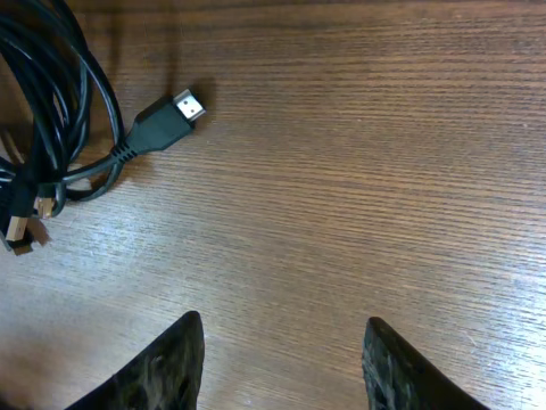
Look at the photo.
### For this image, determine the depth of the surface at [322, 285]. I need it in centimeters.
About 19.0 centimeters

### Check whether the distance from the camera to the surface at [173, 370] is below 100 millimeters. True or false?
True

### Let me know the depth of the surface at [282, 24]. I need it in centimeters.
About 16.1 centimeters

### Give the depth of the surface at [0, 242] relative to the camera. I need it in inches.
About 11.5 inches

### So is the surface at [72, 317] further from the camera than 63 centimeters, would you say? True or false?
False

